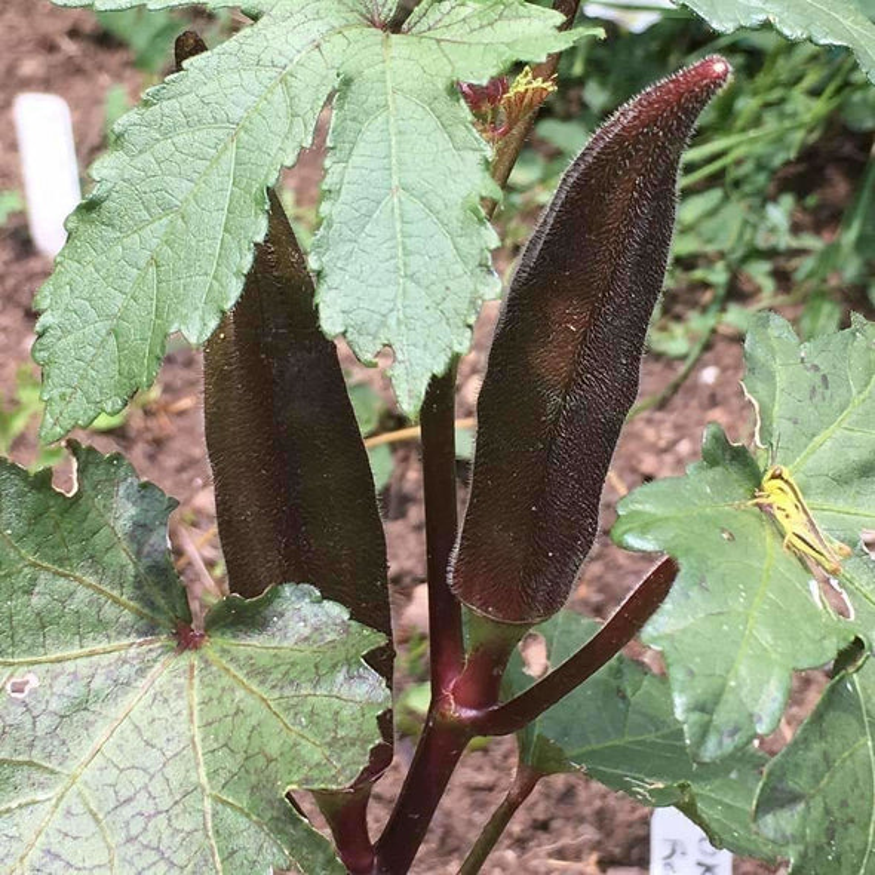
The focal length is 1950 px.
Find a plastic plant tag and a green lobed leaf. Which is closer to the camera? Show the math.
Plastic plant tag: pixel (46, 166), depth ≈ 64.9 cm
Green lobed leaf: pixel (725, 601), depth ≈ 32.2 cm
Compare the depths: 32.2 < 64.9
Answer: green lobed leaf
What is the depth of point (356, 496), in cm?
40.2
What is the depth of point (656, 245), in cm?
35.9
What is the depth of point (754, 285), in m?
0.756
